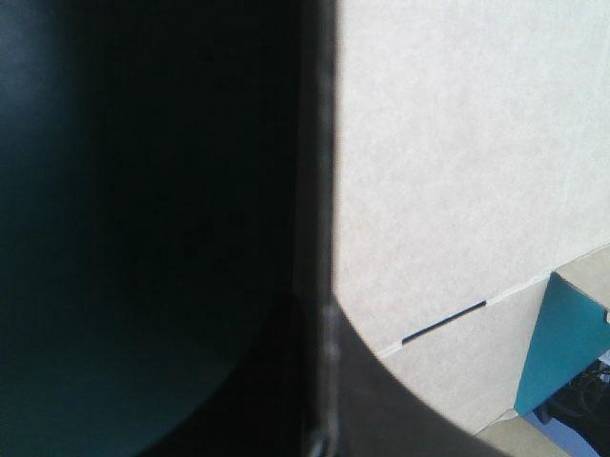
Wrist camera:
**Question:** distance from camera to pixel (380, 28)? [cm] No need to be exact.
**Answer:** Roughly 15 cm.

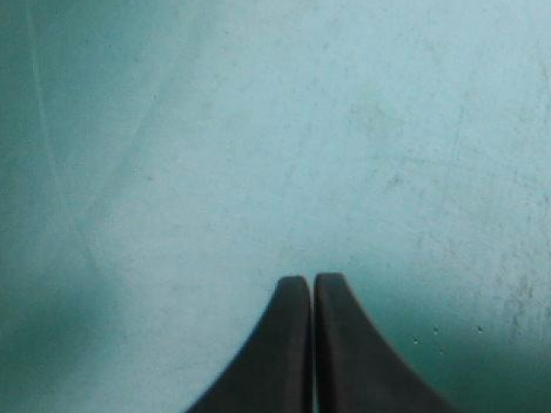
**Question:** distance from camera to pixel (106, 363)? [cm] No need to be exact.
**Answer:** Roughly 23 cm.

